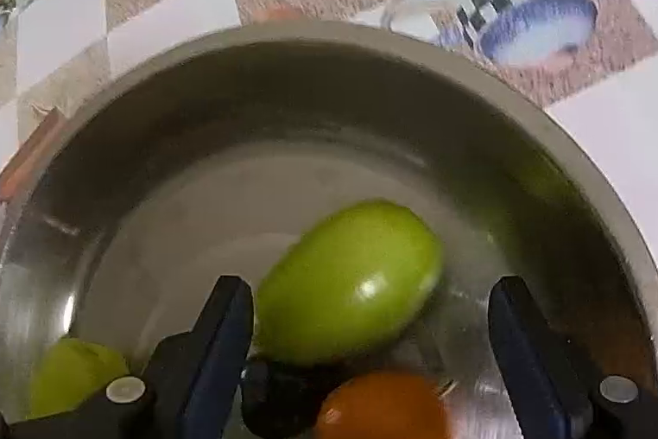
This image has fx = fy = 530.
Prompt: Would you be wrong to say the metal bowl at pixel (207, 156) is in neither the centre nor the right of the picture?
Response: no

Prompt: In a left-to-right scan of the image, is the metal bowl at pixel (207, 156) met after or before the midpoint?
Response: before

